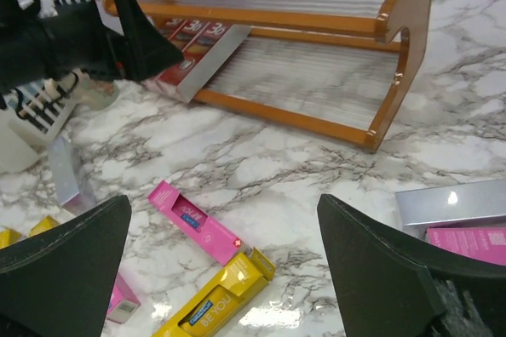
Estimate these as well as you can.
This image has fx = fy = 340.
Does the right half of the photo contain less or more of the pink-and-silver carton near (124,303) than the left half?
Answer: less
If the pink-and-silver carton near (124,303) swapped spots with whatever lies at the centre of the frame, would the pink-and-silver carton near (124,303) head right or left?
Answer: right
